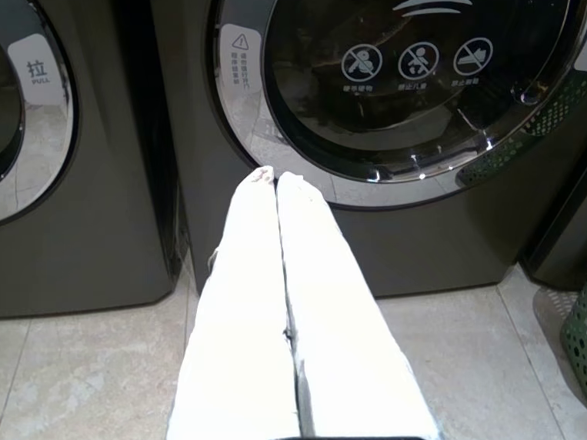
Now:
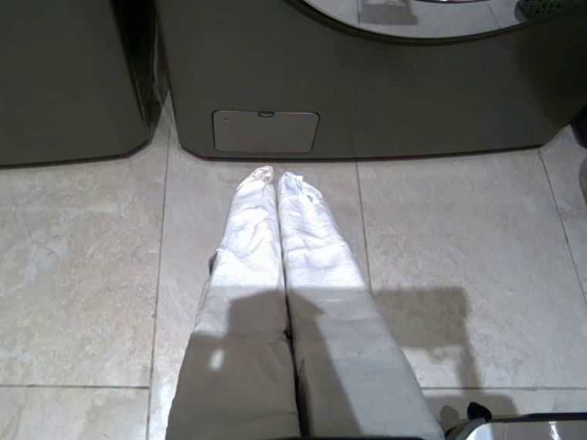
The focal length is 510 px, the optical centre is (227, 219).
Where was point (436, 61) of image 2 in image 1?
[392, 222]
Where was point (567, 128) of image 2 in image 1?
[516, 268]
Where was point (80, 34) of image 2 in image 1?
[126, 211]
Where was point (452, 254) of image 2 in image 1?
[432, 377]
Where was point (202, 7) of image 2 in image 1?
[215, 191]
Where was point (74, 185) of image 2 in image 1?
[110, 328]
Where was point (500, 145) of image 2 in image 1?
[462, 284]
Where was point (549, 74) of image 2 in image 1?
[482, 227]
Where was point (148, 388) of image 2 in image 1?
out of view
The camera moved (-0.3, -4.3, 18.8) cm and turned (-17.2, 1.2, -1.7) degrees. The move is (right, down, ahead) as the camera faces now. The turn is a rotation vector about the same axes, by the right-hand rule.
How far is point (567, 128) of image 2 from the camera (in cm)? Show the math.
Match in image 1: (516, 268)
Lens distortion: small
Corrected for the turn = (516, 268) rotated by (17.2, -1.2, 1.7) degrees = (507, 122)
Disparity in x = 507 - 567 = -60 px
Pixels from centre = 507 - 227 = 280 px
Depth = (focal length × move right - pixels from centre × move ahead) / disparity = (510 × (-0.3) - 280 × 18.8) / (-60) = (-153 - 5264) / (-60) = -5417 / (-60) = 90.3 cm
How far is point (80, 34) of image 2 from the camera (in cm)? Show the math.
Match in image 1: (126, 211)
Lens distortion: small
Corrected for the turn = (126, 211) rotated by (17.2, -1.2, 1.7) degrees = (112, 48)
Disparity in x = 112 - 80 = 32 px
Pixels from centre = 112 - 227 = -115 px
Depth = (focal length × move right - pixels from centre × move ahead) / disparity = (510 × (-0.3) - (-115) × 18.8) / 32 = (-153 - (-2162)) / 32 = 2009 / 32 = 62.8 cm
